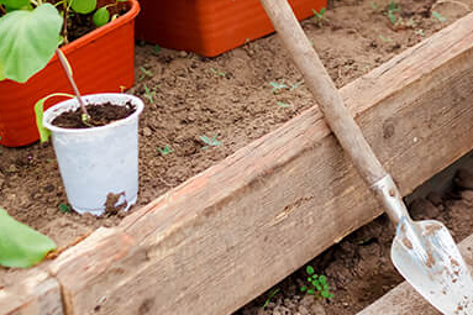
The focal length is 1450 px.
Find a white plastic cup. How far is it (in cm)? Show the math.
Position in the image: (96, 156)
Edge pixels: (93, 94), (101, 214)
Span in the image = √((101 - 93)² + (214 - 94)²) = 120 px
Physical span ≈ 10.4 cm
Depth = focal length × physical span / span in the image = 1450 × 10.4 / 120 = 125.7 cm
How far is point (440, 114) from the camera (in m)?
1.531
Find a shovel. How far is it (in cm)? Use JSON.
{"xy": [411, 237], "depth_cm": 136.8}
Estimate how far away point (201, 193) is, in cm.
129.5
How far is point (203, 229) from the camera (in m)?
1.283
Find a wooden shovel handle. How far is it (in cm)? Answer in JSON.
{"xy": [282, 11], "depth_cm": 136.2}
